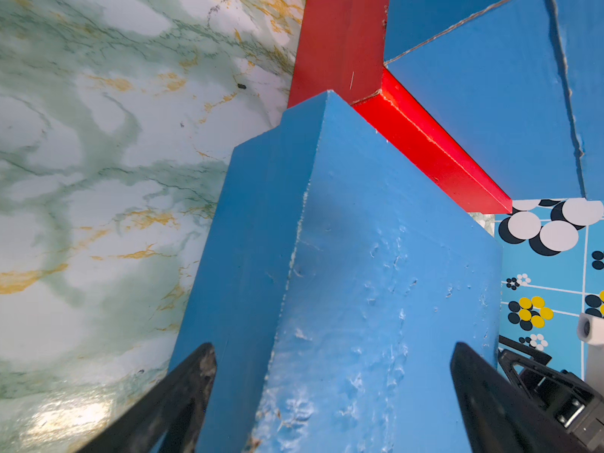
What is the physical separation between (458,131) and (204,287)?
0.23 metres

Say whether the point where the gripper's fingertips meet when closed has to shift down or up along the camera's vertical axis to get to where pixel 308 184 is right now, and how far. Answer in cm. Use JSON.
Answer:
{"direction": "up", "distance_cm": 6.4}

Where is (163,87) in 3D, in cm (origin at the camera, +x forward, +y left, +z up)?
(18.7, 9.8, 9.3)

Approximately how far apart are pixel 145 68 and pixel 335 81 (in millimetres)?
133

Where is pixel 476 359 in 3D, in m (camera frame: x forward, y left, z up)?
(0.078, -0.056, -0.040)

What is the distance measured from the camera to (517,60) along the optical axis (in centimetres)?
11.8

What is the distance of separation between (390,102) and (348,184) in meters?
0.07

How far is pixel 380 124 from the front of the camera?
0.588 feet

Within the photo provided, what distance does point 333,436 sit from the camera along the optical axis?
0.12 meters

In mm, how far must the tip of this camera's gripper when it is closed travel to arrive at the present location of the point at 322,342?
23

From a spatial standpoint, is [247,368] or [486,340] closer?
[247,368]

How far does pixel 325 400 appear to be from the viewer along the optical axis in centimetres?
12.0

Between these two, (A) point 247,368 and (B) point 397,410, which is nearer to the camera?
(A) point 247,368

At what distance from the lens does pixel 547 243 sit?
0.65 meters

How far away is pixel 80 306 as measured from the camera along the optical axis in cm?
17.1

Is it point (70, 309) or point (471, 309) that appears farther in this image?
point (471, 309)

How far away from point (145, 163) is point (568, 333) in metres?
0.92

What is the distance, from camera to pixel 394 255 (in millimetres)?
155

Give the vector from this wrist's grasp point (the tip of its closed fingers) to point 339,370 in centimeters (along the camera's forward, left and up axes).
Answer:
(2.9, -0.8, -2.0)

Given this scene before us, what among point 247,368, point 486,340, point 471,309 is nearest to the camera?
point 247,368

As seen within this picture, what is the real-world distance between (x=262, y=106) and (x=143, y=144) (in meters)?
0.10

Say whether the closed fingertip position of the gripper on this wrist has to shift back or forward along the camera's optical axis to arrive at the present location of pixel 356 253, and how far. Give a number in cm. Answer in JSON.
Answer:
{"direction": "forward", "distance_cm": 3.7}

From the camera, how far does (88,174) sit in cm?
16.8

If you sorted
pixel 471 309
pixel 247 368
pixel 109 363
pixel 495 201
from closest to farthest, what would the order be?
pixel 247 368
pixel 109 363
pixel 471 309
pixel 495 201

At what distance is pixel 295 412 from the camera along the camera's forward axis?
111mm

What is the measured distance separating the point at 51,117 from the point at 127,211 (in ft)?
0.20

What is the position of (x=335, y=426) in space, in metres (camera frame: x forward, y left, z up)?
(0.123, -0.016, -0.088)
